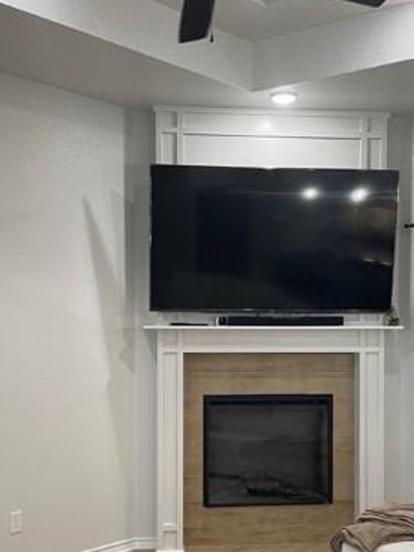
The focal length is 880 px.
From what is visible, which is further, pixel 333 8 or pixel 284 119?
pixel 284 119

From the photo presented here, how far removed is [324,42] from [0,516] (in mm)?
3103

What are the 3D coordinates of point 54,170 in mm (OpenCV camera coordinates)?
(-857, -588, 5067)

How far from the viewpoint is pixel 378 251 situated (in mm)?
5401

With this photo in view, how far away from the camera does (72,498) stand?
504 cm

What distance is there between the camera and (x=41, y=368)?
4.93 meters

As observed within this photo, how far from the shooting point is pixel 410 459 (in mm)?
5537

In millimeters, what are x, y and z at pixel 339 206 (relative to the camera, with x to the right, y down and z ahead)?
(808, -419, 5389)

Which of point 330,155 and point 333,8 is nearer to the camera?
point 333,8

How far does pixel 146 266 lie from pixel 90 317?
0.52m

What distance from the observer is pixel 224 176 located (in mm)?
5316

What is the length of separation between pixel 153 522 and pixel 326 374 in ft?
4.73

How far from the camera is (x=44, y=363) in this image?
495 cm

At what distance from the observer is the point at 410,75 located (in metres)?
4.78

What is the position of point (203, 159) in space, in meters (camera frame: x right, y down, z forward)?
(-0.02, -0.70, 5.47)

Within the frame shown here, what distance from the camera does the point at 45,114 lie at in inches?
198

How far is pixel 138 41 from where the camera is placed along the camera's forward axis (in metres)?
4.53

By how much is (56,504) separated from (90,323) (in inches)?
42.4

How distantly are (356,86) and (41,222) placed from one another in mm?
1911

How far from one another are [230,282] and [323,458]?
1.32 metres
